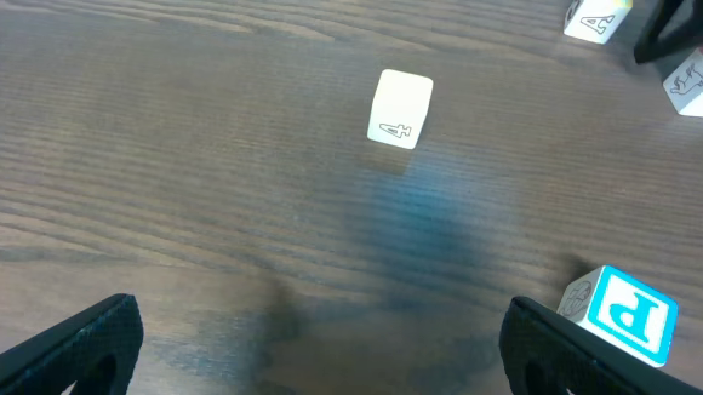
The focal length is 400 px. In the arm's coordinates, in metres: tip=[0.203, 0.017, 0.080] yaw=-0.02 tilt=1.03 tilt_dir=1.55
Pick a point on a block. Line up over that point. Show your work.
Block: pixel (610, 303)
Going straight down, the gripper lands at: (313, 368)
Error right in the picture ≈ 0.120 m
Error up in the picture ≈ 0.020 m
Picture right, in the arm's axes = (cos(yaw), sin(yaw)) = (cos(-0.02), sin(-0.02)) = (1.000, -0.020)
Picture up, in the arm's axes = (-sin(yaw), cos(yaw)) = (0.020, 1.000)
Move = error right × picture right + error up × picture up = 0.120 × (1.000, -0.020) + 0.020 × (0.020, 1.000) = (0.120, 0.018) m
Goal = tip + move = (0.203, 0.017) + (0.120, 0.018) = (0.323, 0.035) m
Length of the move = √(0.120² + 0.018²) = 0.121 m
Lined up before moving (within 0.02 m)? 0.121 ≥ 0.02, so no
